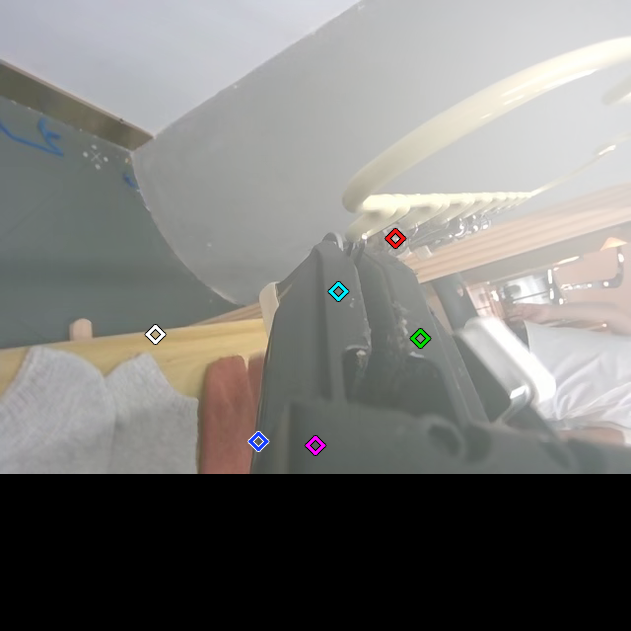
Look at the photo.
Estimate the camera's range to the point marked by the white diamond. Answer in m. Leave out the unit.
0.365
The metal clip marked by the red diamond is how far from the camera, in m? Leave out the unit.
0.121
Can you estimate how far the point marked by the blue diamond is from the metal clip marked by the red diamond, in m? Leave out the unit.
0.074
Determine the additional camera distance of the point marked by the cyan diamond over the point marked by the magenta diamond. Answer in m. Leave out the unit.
0.022
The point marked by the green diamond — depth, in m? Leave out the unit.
0.065
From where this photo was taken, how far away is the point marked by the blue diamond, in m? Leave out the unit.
0.064
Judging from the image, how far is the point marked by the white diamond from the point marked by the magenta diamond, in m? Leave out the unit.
0.356
